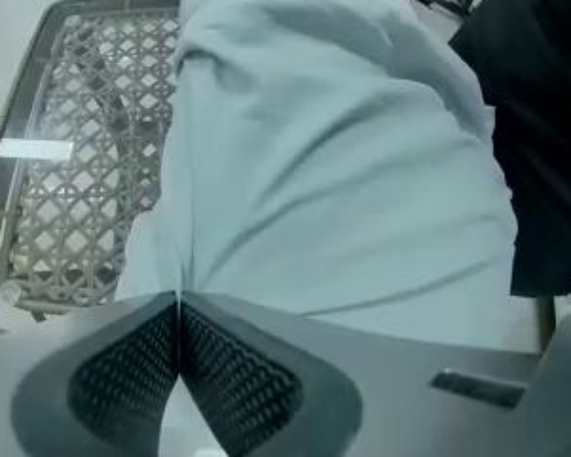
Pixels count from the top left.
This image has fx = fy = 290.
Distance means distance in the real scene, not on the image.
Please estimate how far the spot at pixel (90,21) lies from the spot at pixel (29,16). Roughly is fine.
About 150 cm, straight-line.
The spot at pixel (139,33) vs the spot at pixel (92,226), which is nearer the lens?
The spot at pixel (92,226) is in front.
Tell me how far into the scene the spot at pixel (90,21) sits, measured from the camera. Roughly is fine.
It's roughly 34 cm from the lens.
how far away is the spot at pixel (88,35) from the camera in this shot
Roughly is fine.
Roughly 34 cm.
